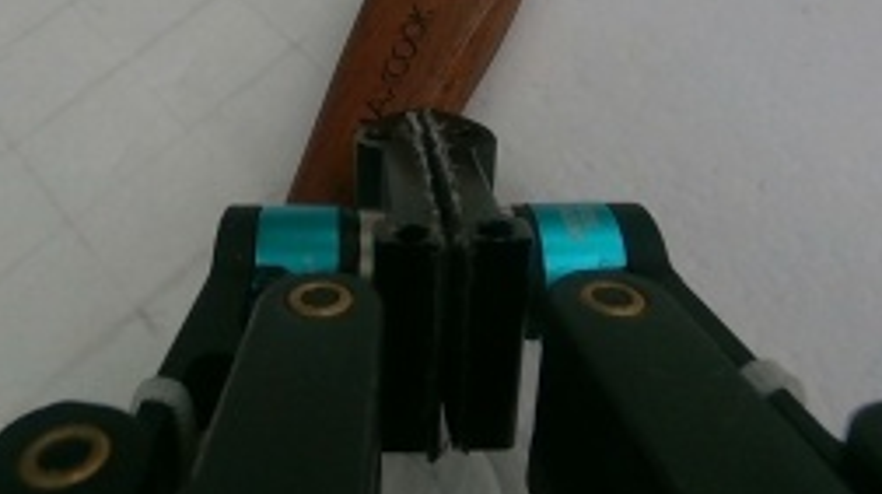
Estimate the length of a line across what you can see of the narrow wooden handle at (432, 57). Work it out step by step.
Actual size ≈ 1.9 cm
Edge pixels: (354, 23), (479, 78)
Apparent size = √((479 − 354)² + (78 − 23)²) = 137 px
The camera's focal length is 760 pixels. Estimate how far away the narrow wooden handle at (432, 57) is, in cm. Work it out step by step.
Depth = focal length × actual size ÷ apparent size = 760 × 1.9 ÷ 137 = 10.5 cm
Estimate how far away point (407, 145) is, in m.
0.09
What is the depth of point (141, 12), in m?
0.14
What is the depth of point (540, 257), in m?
0.08
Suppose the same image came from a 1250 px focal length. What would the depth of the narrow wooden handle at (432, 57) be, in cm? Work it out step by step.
Depth = focal length × actual size ÷ apparent size = 1250 × 1.9 ÷ 137 = 17.3 cm
